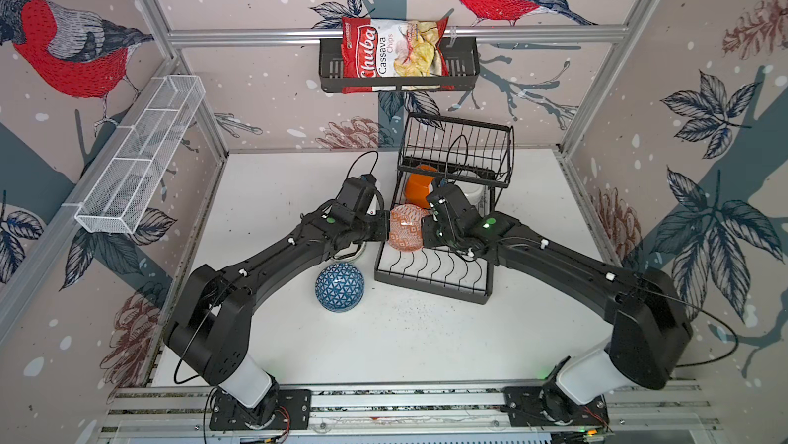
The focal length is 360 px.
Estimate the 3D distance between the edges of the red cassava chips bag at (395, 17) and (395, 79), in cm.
14.3
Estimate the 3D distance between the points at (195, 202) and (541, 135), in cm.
114.6
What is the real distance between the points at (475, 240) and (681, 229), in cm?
54.8
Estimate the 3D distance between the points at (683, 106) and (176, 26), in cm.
121.9
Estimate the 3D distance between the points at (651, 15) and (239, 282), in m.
1.094
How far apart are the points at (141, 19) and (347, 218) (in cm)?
72.6
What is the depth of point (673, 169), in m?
0.822
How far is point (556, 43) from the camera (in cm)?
99.3
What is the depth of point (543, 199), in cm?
110.2
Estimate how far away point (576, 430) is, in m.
0.729
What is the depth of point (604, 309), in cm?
46.5
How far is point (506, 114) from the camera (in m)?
1.186
